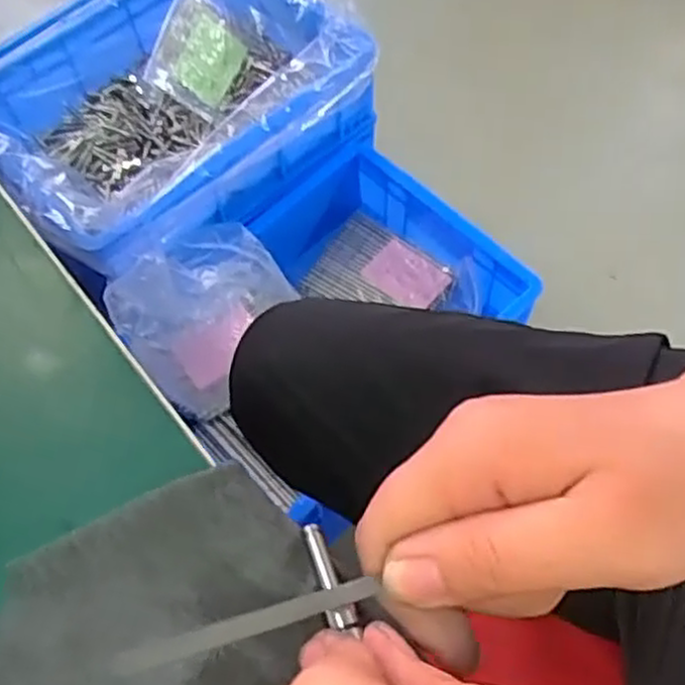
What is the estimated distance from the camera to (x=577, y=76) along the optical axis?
5.051ft

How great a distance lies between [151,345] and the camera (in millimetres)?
738

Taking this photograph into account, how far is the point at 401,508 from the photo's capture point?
19.1cm

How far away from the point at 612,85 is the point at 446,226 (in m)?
0.86

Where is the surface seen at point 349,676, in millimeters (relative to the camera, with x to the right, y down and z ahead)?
(1, 62, 138)

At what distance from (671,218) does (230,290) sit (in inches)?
47.14

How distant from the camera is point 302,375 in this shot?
1.551 ft

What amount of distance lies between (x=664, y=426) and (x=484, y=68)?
59.60 inches

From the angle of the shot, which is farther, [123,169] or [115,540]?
[123,169]

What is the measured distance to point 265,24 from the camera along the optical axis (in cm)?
95.1

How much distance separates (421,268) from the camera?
92.9 cm

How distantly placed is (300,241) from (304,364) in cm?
48.8

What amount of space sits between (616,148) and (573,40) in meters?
0.23

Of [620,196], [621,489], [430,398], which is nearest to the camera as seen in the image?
[621,489]

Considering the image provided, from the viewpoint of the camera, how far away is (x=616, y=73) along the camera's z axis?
152.2 cm

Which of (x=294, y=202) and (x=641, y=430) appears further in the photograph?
(x=294, y=202)

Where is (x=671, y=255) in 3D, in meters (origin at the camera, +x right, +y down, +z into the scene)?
(0.713, -0.187, 1.656)

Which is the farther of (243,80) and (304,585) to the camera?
(243,80)

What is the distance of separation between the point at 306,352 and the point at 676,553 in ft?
1.06

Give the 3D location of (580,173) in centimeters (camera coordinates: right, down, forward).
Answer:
(50.4, -35.7, 163.2)

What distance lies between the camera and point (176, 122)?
910 mm

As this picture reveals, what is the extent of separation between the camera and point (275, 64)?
3.102ft

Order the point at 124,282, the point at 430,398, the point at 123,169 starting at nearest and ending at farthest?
the point at 430,398, the point at 124,282, the point at 123,169
